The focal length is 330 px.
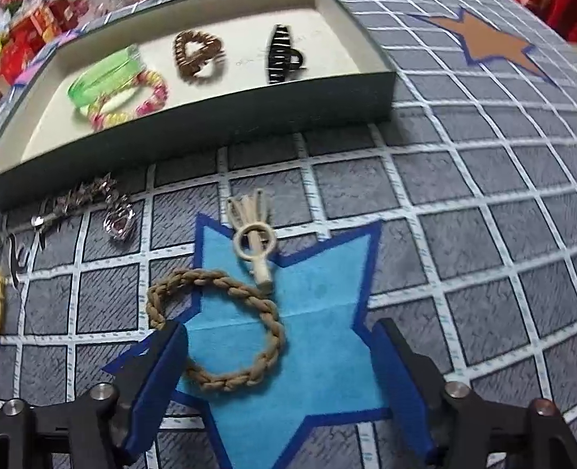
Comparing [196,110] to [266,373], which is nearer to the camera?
[266,373]

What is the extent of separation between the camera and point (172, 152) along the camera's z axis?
17.6 cm

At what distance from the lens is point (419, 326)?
123 mm

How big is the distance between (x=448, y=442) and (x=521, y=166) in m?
0.170

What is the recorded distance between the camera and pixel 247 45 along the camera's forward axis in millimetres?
237

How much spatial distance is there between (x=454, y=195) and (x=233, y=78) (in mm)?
163

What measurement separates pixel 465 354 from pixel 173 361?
0.366ft

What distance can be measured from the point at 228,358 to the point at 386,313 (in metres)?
0.066

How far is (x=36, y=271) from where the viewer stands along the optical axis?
15.1 centimetres

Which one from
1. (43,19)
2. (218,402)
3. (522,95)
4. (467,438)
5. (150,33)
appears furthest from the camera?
(43,19)

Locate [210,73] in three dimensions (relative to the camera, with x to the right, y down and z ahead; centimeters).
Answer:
(-5.7, -11.9, 21.8)

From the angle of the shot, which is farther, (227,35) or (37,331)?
(227,35)

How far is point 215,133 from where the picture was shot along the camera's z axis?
0.559ft

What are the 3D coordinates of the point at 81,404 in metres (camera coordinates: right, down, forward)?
(-0.051, 0.042, 0.061)

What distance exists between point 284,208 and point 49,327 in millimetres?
138

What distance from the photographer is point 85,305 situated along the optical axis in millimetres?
139

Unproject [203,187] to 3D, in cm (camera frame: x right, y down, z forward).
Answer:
(-4.5, -2.5, 16.8)

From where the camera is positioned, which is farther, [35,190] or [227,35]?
[227,35]

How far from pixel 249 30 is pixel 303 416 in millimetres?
293

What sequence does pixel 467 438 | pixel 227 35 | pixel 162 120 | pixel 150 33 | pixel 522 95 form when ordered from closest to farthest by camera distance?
pixel 467 438, pixel 162 120, pixel 522 95, pixel 227 35, pixel 150 33

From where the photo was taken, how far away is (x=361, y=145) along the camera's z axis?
0.567ft

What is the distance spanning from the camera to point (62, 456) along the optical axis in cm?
10.0

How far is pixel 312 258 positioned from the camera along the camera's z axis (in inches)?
5.61
